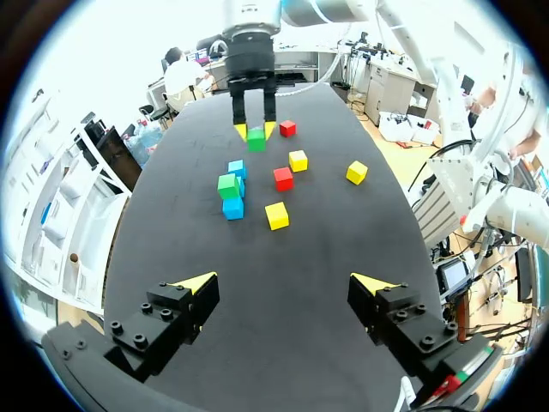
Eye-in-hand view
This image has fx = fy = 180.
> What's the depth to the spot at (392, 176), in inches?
13.9 inches.
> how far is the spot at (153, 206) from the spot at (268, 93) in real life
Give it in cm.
34.9 centimetres.
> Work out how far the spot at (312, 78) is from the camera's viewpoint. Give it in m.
2.391 metres.
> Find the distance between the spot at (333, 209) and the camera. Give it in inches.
12.5 inches.
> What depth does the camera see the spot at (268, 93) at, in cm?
24.8 centimetres.
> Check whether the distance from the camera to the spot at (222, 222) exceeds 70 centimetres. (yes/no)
No.
